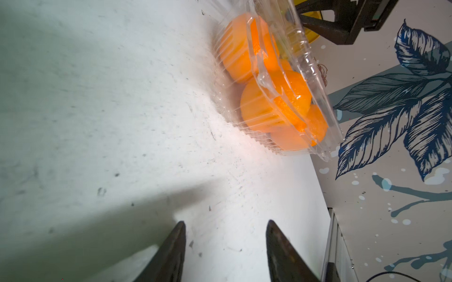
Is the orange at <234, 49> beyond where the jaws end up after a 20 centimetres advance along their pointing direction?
No
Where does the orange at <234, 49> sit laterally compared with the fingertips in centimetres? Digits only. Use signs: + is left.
-1.0
